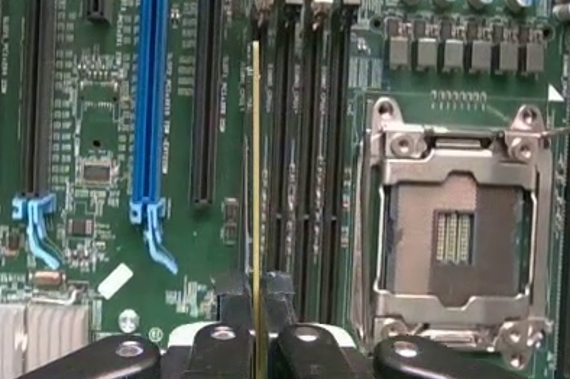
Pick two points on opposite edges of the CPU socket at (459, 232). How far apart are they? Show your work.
Physical size ≈ 6.9 cm
Opposite edges: (374, 231), (549, 234)
Size in the image = √((549 − 374)² + (234 − 231)²) = 175 px
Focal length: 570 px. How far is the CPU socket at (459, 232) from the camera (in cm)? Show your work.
Distance = focal length × physical size / size in the image = 570 × 6.9 / 175 = 22.5 cm
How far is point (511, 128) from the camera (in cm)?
21.8
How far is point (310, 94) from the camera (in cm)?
21.4
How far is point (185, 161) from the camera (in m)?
0.21
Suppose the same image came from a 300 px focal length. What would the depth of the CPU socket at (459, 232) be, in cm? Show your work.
Distance = focal length × physical size / size in the image = 300 × 6.9 / 175 = 11.8 cm
